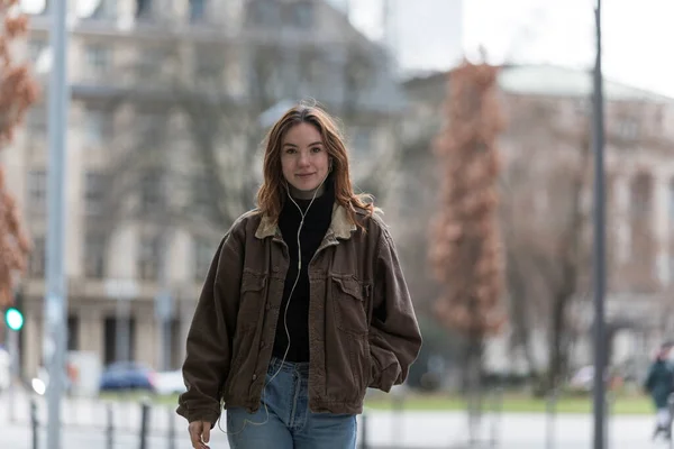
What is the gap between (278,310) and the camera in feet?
15.7

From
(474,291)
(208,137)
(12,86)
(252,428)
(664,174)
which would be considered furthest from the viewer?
(664,174)

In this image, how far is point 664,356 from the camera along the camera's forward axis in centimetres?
2486

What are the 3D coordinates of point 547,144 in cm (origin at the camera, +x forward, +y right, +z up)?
(5619, 736, 281)

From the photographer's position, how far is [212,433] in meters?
33.8

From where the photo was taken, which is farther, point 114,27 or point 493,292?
point 114,27

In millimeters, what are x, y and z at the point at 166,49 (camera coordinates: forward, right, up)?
(48250, -5109, 5244)

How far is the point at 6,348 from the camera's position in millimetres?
67500

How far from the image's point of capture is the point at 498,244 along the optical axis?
127 feet

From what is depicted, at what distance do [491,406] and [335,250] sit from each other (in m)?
45.6

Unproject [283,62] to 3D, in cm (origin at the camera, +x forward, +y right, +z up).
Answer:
(4912, -163, 496)

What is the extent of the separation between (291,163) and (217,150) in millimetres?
43665

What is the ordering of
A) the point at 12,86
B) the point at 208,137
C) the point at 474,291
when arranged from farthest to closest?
the point at 208,137, the point at 474,291, the point at 12,86

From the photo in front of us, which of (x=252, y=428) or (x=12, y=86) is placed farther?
(x=12, y=86)

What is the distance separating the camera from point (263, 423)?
4.75m

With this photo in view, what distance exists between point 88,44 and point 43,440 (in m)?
54.2

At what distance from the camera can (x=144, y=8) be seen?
244 feet

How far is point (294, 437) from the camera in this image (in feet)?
15.8

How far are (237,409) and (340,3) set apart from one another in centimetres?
4873

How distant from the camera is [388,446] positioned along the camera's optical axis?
27.6 m

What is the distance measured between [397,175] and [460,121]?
12.6 meters

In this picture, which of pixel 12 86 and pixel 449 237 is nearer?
pixel 12 86

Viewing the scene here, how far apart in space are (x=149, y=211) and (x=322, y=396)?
48.0 meters
